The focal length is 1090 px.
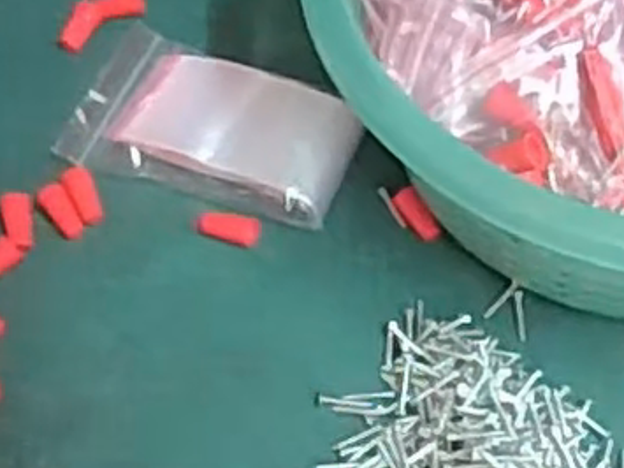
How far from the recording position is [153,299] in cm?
43.2

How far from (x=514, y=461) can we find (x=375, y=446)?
52 millimetres

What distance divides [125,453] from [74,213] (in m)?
0.11

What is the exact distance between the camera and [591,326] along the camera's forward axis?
1.359ft

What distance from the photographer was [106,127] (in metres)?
0.47

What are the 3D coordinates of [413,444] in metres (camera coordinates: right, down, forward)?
(0.037, 0.075, 0.383)

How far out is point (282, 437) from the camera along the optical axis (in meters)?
0.40

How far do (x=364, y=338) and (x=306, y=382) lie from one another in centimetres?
2.8

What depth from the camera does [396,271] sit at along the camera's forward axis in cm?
43.1

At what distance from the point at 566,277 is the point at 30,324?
0.21 meters

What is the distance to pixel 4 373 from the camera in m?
0.42

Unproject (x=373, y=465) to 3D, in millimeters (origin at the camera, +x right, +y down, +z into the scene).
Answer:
(22, 83, 383)

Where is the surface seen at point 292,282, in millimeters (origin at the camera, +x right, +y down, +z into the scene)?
(-7, 20, 432)

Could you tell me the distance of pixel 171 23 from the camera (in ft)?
1.68

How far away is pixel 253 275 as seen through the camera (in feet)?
1.43

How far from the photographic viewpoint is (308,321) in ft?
1.38
